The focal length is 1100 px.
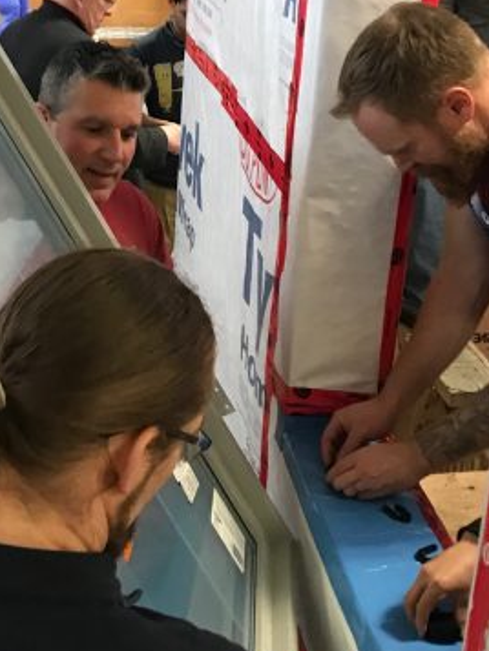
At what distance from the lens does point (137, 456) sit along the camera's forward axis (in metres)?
1.07

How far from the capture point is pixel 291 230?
2.09 meters

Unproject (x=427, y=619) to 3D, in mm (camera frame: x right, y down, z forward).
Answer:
(275, 443, 1775)

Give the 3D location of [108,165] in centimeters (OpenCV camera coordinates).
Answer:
(-31, -37, 251)

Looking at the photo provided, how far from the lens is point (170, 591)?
1.80 meters

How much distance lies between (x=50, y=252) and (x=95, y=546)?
867 millimetres

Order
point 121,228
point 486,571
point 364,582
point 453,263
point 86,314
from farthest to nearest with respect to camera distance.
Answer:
point 121,228
point 453,263
point 364,582
point 486,571
point 86,314

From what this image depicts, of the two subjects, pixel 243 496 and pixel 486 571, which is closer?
pixel 486 571

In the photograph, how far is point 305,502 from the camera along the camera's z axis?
2114 mm

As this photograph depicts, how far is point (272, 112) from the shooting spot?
7.40ft

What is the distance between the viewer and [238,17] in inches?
102

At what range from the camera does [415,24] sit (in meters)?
1.78

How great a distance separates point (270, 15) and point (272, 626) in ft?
3.92

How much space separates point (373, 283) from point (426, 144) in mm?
342

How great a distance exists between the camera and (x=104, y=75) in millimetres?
2485

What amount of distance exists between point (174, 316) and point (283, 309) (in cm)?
111

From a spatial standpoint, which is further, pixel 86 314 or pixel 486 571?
pixel 486 571

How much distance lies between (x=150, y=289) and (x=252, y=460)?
1657 millimetres

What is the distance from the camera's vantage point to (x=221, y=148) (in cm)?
286

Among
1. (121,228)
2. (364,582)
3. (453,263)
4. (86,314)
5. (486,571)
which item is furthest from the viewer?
(121,228)

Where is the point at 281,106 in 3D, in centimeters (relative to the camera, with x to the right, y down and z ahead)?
(7, -44, 218)

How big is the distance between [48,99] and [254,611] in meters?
1.31

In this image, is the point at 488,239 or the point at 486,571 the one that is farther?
the point at 488,239
